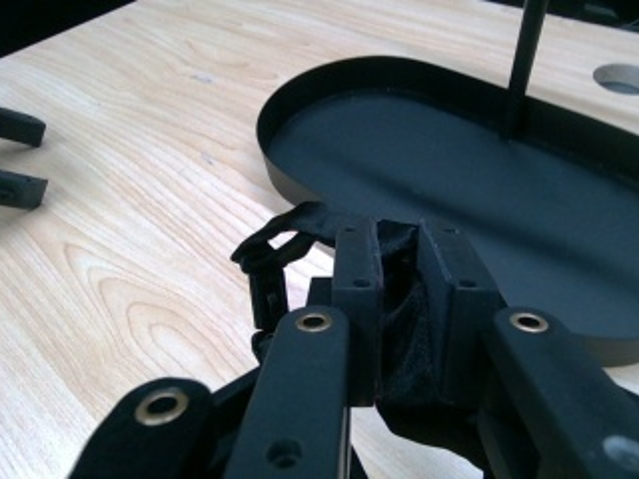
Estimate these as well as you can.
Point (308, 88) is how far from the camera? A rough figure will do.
35 cm
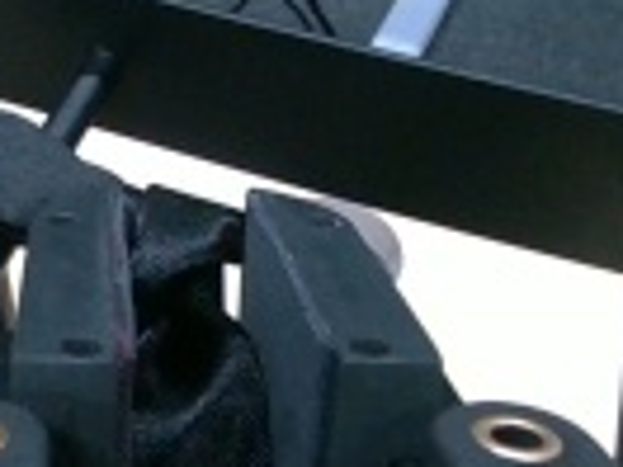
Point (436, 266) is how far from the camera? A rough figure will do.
35 cm
